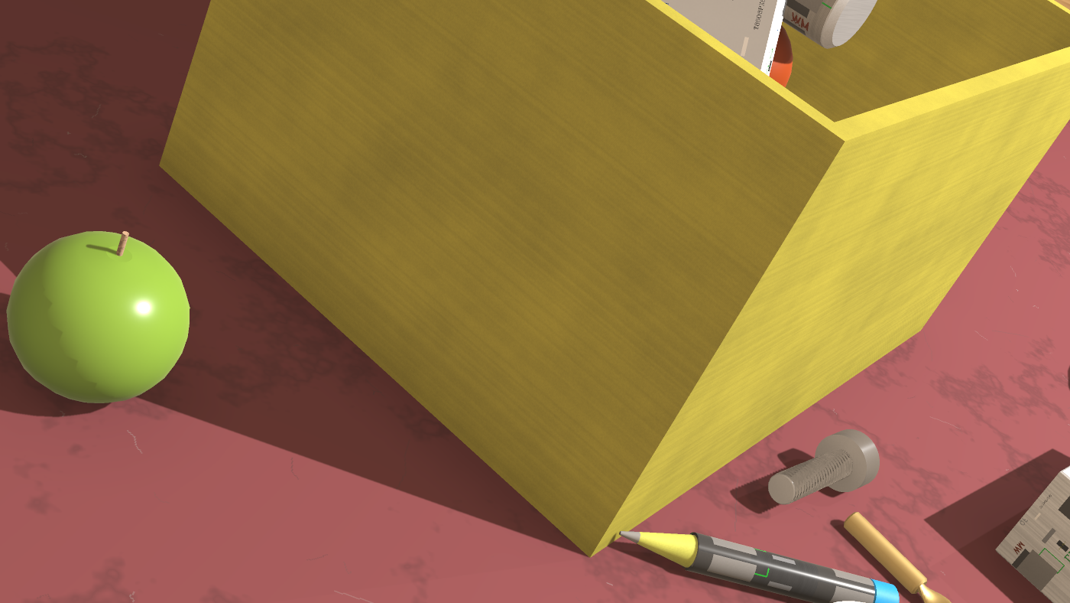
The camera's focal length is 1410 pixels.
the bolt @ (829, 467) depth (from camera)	27.9 in
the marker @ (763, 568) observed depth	24.9 in
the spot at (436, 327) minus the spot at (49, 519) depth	4.9 in
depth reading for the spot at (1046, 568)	28.8 in
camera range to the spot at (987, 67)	33.6 in
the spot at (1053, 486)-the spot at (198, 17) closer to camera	the spot at (1053, 486)
